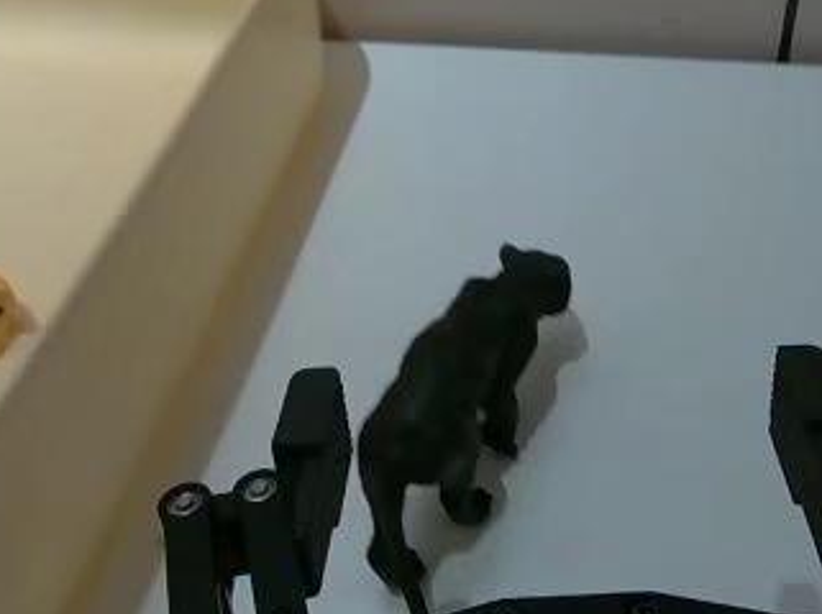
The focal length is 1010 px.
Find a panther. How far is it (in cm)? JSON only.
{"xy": [449, 413], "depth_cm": 22.7}
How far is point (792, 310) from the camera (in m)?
0.310
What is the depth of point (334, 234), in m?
0.335
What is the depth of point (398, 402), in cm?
22.7
